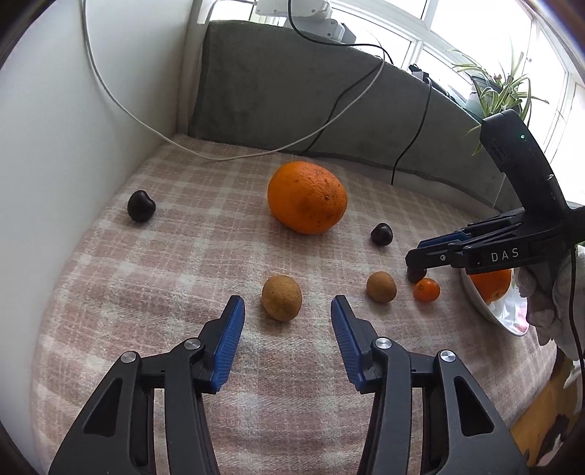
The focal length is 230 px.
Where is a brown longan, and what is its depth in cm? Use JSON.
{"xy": [282, 298], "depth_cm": 13.4}
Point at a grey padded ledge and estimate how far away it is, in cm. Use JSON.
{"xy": [293, 106], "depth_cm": 28.7}
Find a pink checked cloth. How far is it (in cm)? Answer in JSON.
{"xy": [154, 278], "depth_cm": 13.8}
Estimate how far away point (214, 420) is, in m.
0.088
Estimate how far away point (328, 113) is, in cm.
29.2
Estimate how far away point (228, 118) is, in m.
0.299
